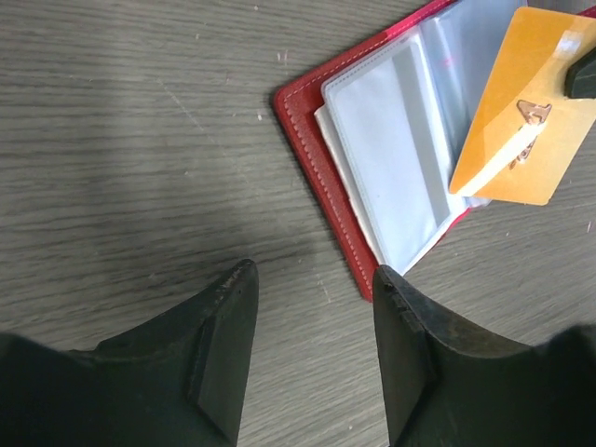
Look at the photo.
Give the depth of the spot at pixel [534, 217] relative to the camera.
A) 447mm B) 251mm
B
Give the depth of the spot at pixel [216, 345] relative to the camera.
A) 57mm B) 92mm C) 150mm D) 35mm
B
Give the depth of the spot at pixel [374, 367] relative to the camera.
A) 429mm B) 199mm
B
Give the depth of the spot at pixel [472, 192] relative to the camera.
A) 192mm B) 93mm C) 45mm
A
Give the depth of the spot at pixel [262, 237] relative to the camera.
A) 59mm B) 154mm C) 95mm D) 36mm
B
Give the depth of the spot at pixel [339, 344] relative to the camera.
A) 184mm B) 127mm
A
